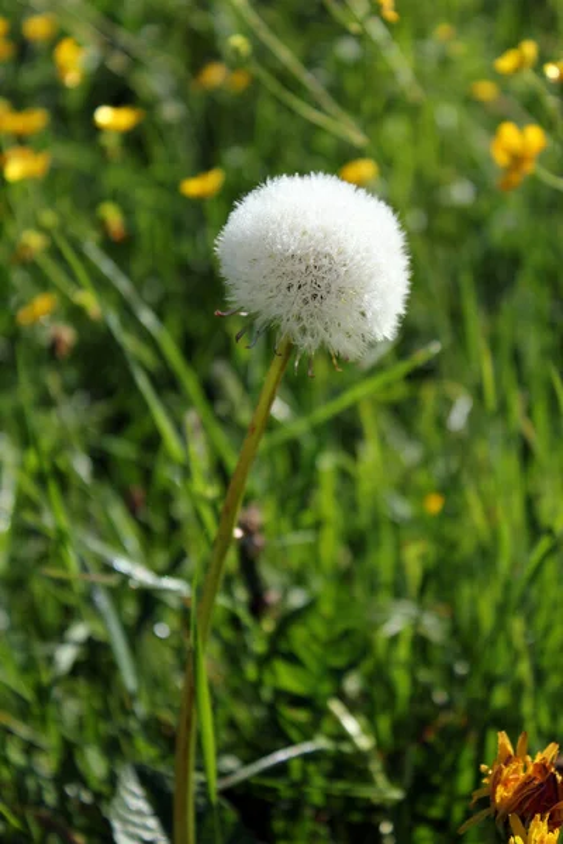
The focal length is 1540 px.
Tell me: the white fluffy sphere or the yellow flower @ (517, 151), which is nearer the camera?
The white fluffy sphere
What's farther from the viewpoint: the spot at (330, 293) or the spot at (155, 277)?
The spot at (155, 277)
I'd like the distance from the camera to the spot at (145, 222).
689 mm
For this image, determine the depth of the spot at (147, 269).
678 mm
